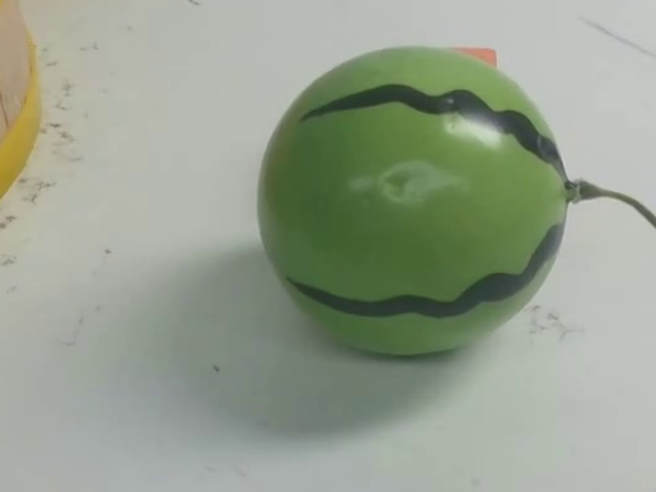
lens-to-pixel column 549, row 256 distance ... 28.1 centimetres
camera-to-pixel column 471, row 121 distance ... 26.4 centimetres
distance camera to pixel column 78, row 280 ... 33.3 centimetres
